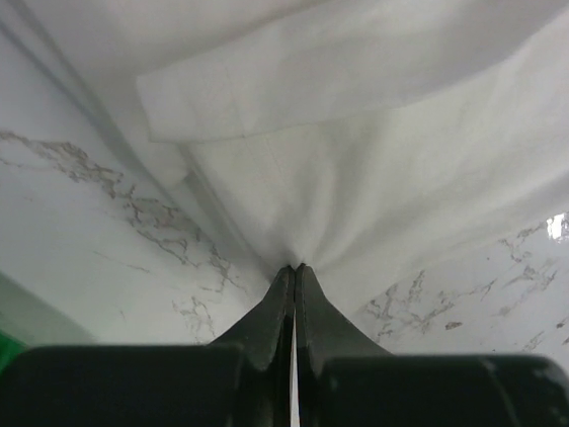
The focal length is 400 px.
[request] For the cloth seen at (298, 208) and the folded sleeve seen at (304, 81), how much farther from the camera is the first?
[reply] Approx. 28 millimeters
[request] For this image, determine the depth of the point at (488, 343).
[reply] Approx. 234 millimeters
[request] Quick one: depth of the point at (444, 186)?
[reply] Approx. 155 millimeters
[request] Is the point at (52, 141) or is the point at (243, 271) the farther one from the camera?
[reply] The point at (243, 271)
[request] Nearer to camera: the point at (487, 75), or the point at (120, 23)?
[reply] The point at (120, 23)
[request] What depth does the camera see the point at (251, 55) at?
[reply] Approx. 116 millimeters
